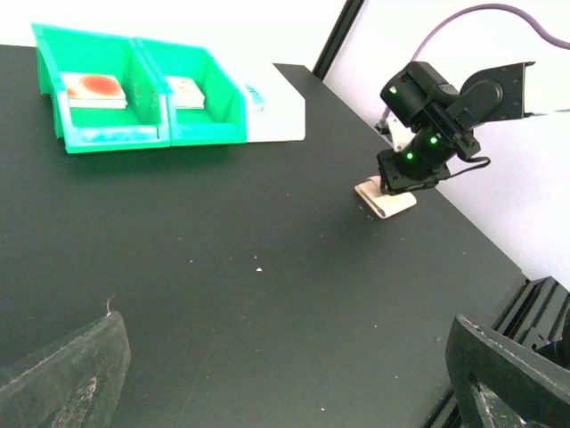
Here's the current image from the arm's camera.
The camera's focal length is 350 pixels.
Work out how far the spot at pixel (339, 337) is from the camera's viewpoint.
The depth is 396 mm.
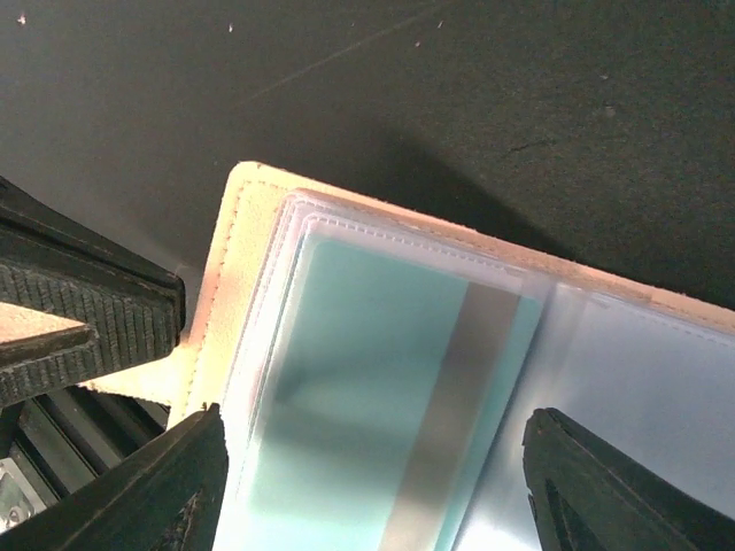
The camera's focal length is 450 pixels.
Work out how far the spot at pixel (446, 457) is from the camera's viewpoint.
The depth is 100 mm.
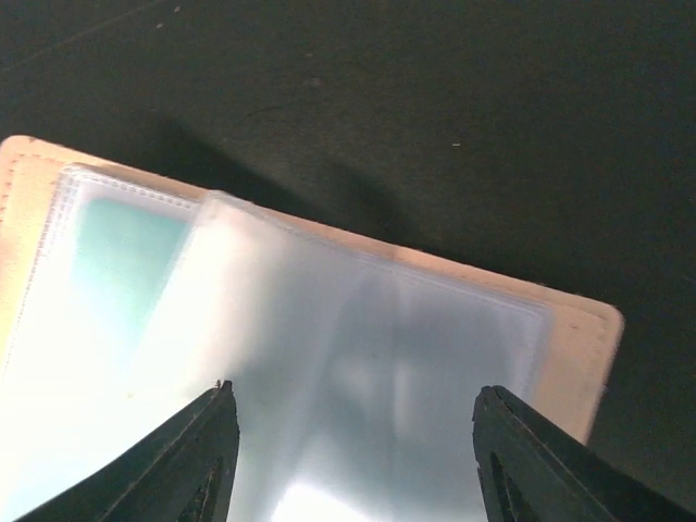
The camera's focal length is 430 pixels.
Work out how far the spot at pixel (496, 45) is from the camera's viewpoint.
The depth is 117 mm.
